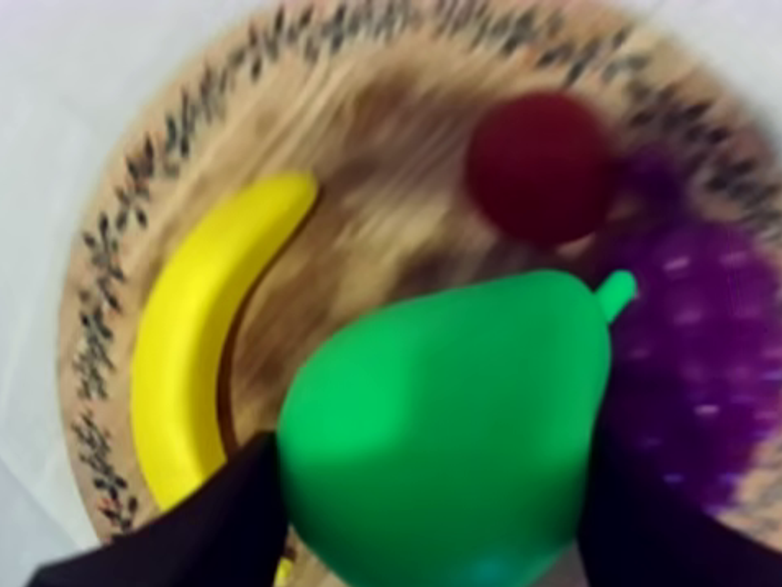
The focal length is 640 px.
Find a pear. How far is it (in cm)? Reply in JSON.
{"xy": [445, 428], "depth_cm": 10.6}
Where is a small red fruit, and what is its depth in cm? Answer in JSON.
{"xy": [541, 163], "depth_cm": 17.5}
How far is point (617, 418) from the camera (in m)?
0.167
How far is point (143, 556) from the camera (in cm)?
7.2
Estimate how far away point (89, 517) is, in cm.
23.6
